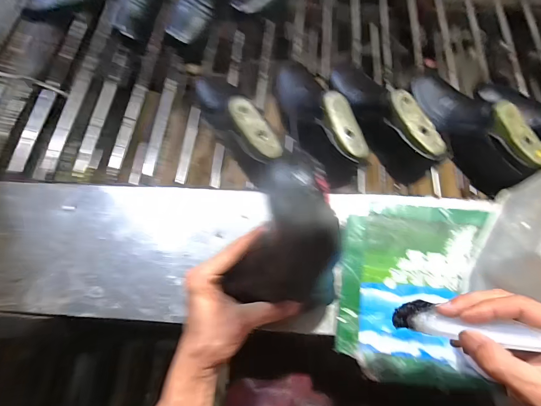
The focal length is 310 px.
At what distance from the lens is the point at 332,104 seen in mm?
480

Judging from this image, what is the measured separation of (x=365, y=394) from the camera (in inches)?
19.70

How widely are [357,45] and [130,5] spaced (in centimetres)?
51.0

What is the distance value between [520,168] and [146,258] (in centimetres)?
58.8

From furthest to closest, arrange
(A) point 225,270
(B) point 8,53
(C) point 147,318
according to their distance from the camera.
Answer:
(B) point 8,53 → (C) point 147,318 → (A) point 225,270

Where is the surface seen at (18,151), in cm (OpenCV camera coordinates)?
(-49.9, -10.2, 67.6)

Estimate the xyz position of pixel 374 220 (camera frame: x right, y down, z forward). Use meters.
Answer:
(0.161, 0.026, 0.463)

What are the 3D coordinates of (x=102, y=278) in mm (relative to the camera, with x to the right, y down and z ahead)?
(-256, 117, 511)

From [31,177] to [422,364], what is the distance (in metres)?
0.755

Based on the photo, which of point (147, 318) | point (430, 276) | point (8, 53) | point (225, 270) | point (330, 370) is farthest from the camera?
point (8, 53)

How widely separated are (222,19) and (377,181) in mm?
528

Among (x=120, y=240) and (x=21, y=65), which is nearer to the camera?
(x=120, y=240)

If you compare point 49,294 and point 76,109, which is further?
point 76,109

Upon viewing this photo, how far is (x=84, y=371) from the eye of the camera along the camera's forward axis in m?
0.585

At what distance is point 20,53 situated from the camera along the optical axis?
83.3 cm

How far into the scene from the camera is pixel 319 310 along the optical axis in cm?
43.4

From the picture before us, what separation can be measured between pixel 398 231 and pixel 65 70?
2.675 ft

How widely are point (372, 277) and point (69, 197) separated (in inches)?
20.62

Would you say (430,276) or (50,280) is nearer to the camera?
(430,276)

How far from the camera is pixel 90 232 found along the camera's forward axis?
551 mm

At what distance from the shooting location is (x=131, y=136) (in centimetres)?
67.1

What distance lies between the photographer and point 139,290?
0.493 meters

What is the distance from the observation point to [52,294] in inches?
19.76
